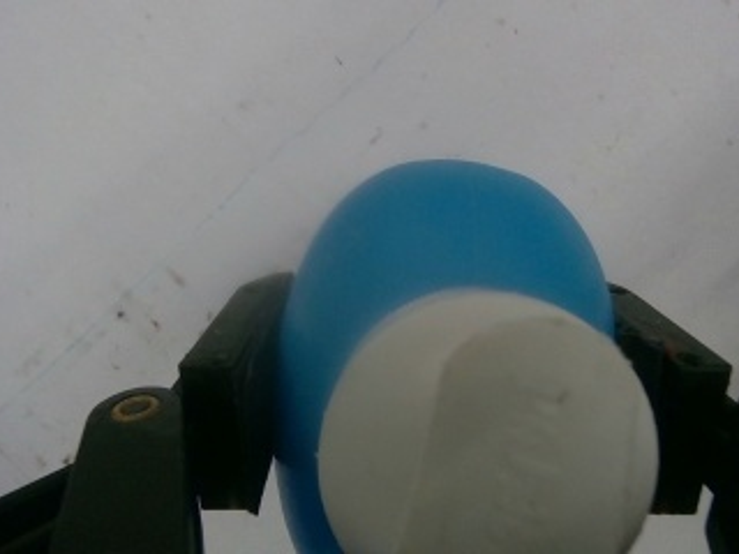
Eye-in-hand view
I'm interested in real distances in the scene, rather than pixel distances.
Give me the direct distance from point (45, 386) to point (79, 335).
~30 millimetres
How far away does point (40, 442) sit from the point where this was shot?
~241 millimetres
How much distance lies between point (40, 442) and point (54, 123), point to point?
~151 millimetres
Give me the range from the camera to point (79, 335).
~238 millimetres
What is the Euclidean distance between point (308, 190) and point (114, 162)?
~91 millimetres
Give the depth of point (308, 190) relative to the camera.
~232 millimetres
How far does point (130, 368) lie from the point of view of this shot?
~238 millimetres
